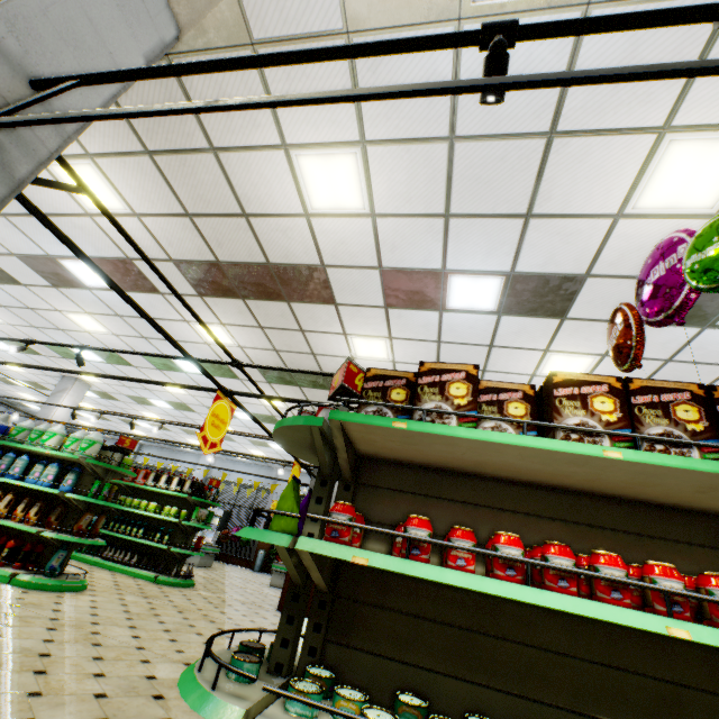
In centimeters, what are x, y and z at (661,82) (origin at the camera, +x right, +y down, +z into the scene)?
(238, -219, 284)

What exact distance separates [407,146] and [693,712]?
4.34 metres

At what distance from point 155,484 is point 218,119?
901 centimetres

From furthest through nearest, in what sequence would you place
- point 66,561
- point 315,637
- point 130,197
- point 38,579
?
1. point 66,561
2. point 38,579
3. point 130,197
4. point 315,637

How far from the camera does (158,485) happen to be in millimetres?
9484

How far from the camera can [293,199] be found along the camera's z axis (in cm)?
448

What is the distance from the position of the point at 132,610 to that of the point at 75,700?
3.36m

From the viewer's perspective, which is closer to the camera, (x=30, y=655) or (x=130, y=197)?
(x=30, y=655)

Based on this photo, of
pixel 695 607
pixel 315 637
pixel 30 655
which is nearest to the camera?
pixel 695 607

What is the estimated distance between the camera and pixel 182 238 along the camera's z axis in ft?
18.1

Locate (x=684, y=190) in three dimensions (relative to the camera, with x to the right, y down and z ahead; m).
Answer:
(3.15, -1.64, 3.49)

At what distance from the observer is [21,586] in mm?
5324

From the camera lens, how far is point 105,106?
2643mm

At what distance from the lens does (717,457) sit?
1512mm

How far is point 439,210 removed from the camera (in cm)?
421

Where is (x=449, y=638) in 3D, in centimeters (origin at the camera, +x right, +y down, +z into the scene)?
(44, 137, 177)

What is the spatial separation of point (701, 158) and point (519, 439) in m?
3.59

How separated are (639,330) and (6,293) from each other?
466 inches

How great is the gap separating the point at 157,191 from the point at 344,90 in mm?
4403

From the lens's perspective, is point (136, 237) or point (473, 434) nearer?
point (473, 434)

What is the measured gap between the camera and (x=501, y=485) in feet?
6.85

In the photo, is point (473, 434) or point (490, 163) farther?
point (490, 163)

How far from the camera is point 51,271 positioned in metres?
7.09
